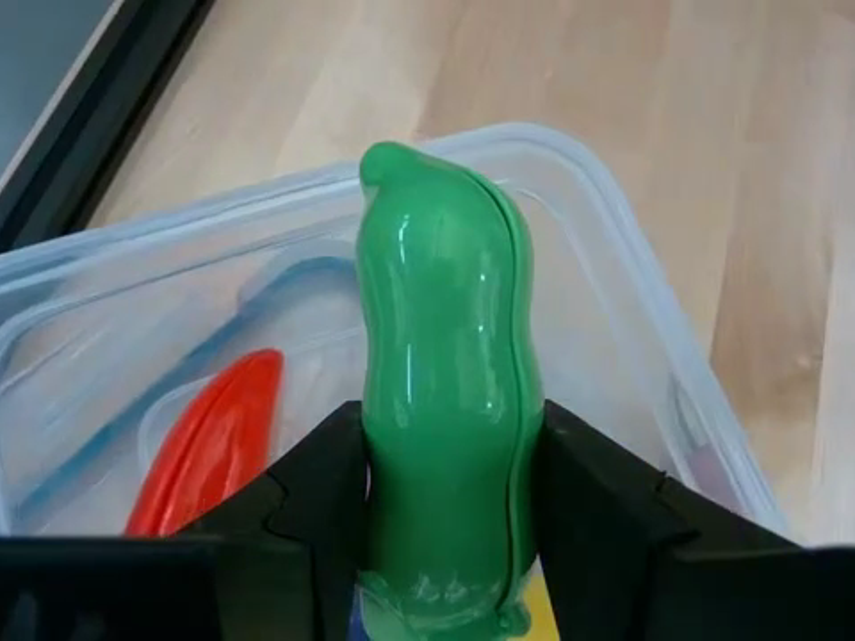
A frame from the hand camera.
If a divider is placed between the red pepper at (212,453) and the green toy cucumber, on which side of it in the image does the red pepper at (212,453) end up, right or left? left
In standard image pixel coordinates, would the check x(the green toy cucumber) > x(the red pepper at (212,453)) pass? yes
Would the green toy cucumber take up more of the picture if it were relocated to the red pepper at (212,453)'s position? no
